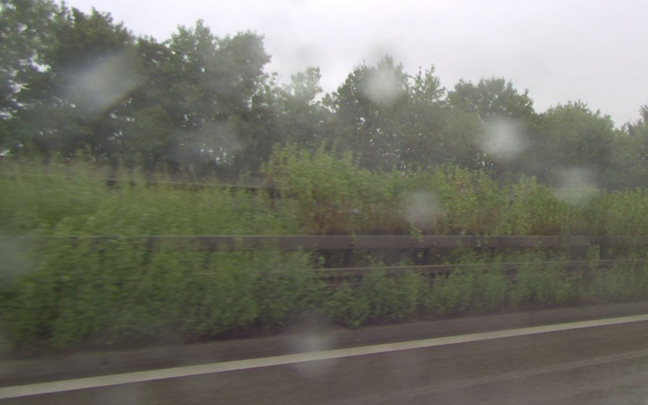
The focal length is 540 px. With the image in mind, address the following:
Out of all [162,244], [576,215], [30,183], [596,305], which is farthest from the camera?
[576,215]

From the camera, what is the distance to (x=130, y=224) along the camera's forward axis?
6734 mm

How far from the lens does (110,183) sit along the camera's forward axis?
7629 mm

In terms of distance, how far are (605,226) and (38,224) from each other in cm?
851

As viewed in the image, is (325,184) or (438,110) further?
(438,110)

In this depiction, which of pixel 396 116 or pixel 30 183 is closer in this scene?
pixel 30 183

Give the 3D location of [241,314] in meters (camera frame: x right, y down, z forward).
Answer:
(-0.93, 1.24, 6.38)

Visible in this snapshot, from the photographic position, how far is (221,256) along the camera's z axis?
6.62 metres

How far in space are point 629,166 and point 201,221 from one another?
4159 centimetres

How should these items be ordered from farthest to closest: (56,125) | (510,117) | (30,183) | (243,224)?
1. (510,117)
2. (56,125)
3. (243,224)
4. (30,183)

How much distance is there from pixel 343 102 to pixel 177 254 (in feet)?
111

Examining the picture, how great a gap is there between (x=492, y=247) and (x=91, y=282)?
18.5 ft

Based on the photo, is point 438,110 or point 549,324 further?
point 438,110

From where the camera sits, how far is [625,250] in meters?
9.92

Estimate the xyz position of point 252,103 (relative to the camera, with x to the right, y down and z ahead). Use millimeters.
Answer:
(-3530, -4862, 28450)

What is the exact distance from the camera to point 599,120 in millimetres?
42544

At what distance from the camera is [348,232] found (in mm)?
7368

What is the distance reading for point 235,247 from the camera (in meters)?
6.72

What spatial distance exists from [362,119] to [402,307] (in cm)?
3512

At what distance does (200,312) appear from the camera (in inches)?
245

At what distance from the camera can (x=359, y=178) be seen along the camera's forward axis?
759 centimetres

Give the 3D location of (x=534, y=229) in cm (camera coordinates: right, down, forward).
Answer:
(375, 45, 920)

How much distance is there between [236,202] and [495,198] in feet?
13.5
